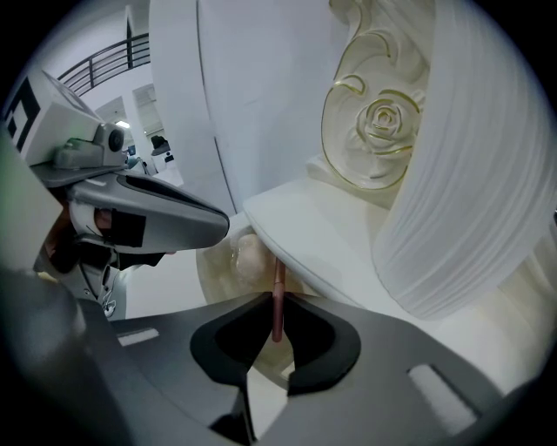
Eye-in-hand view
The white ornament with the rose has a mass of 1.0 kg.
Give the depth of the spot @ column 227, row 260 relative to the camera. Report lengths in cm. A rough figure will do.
roughly 15 cm
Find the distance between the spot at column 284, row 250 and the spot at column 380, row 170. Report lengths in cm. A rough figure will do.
roughly 14 cm
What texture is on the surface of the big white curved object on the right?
Fine lengthwise ridges
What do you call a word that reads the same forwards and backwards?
A palindrome
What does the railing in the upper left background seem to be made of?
The railing seems to be made of dark metal.
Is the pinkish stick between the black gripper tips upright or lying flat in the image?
Roughly upright
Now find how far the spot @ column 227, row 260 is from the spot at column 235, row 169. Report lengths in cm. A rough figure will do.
roughly 56 cm
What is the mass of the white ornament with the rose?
The white ornament with the rose has a mass of 1.0 kg.
